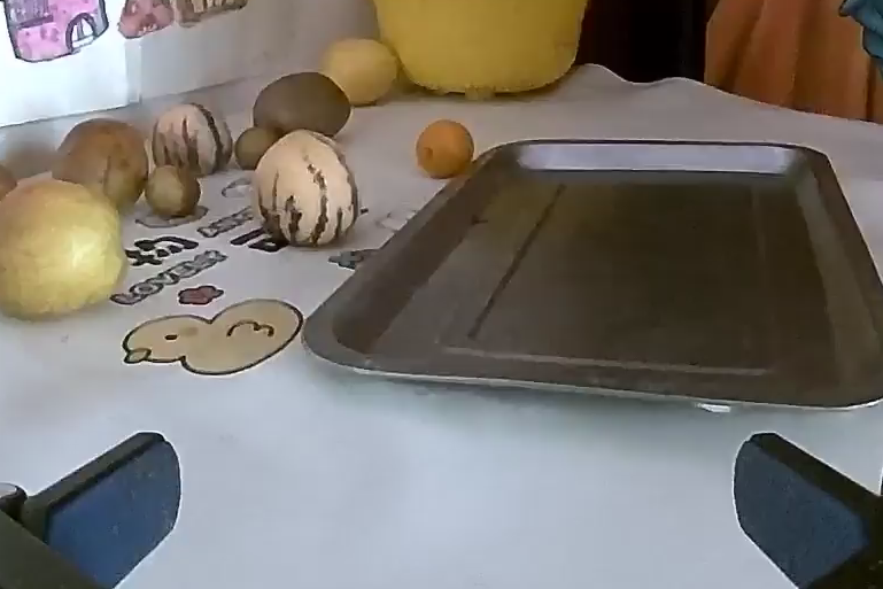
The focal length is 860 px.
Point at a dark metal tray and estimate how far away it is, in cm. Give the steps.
Pixel: (632, 271)
Endpoints: (361, 266), (880, 278)
Span in pixels = √((880 − 361)² + (278 − 266)²) = 519 px
Actual span ≈ 21.3 cm
Depth = focal length × actual span ÷ span in pixels = 860 × 21.3 ÷ 519 = 35.3 cm
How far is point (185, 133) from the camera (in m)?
0.507
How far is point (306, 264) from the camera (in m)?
0.391
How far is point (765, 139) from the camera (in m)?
0.612
